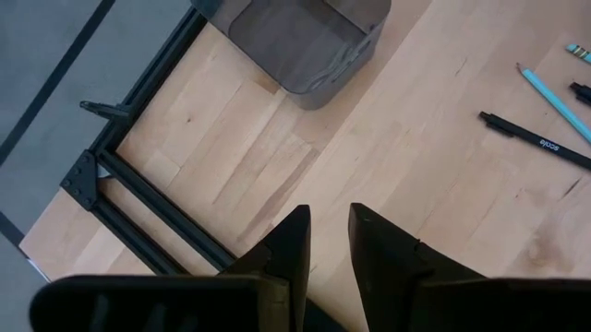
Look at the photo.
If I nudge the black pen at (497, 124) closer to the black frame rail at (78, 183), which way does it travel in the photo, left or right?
left
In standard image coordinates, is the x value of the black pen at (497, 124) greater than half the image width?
yes
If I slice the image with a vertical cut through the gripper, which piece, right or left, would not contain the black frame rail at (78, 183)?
right
